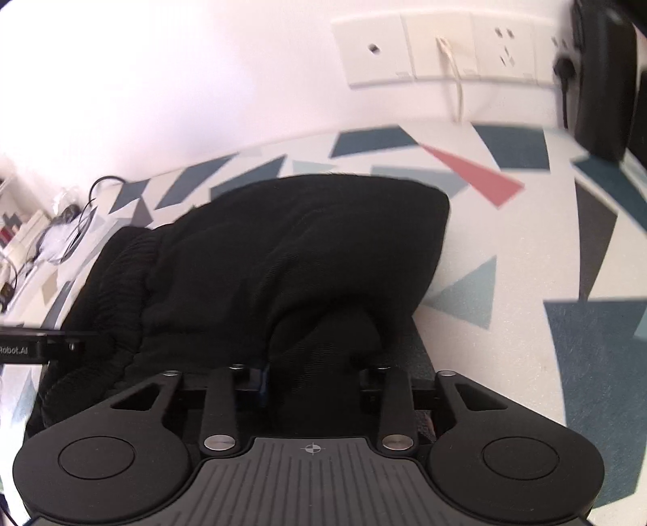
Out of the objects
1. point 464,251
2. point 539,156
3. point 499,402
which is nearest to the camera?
point 499,402

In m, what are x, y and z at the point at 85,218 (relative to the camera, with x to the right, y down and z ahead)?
(-0.521, -0.149, 0.556)

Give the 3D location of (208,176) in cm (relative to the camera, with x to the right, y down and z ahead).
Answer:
(-15.0, -15.8, 41.5)

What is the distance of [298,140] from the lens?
15.78 inches

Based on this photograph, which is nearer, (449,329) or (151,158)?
(449,329)

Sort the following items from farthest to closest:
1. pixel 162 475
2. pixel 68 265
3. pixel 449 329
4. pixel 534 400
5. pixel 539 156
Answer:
pixel 68 265
pixel 539 156
pixel 449 329
pixel 534 400
pixel 162 475

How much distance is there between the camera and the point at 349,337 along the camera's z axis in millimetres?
107

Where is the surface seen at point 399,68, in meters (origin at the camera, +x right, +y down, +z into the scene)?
(0.110, -0.261, 0.292)

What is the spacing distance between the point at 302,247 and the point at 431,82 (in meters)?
0.327

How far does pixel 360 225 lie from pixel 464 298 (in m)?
0.097

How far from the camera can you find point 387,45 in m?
0.272

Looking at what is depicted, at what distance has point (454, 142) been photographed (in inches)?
11.61

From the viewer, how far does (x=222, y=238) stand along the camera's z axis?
15.5 cm

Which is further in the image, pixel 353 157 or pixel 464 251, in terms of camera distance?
pixel 353 157

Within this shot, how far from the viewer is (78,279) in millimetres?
366

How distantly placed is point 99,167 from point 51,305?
33.4 cm

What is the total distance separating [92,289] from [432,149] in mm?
349

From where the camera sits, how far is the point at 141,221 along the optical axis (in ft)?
1.303

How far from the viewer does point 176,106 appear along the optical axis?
39.6 cm

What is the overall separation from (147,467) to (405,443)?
2.04 inches

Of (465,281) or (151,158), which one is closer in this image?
(465,281)

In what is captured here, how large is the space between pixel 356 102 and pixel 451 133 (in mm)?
130

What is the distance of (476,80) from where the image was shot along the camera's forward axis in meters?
0.270
